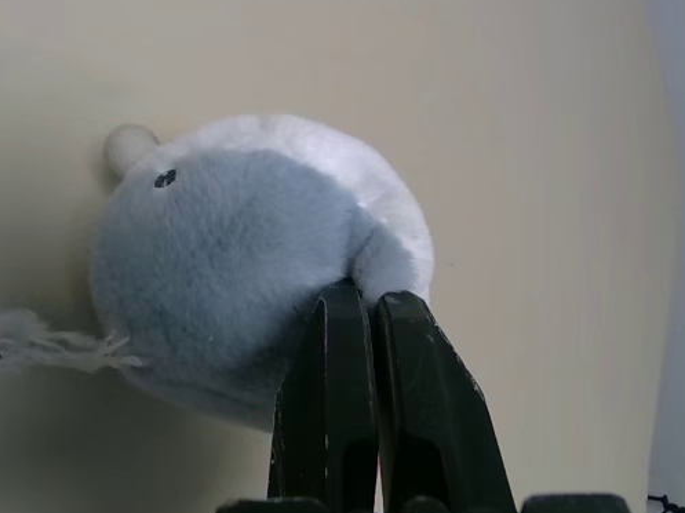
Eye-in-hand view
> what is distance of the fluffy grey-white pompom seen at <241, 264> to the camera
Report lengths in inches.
4.5 in.
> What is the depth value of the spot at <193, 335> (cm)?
11.5 cm.
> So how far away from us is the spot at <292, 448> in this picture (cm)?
7.9 cm.
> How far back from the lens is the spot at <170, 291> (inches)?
4.5 in.
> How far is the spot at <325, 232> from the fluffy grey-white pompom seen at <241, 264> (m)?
0.019 m.
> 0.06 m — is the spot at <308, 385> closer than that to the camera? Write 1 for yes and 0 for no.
0
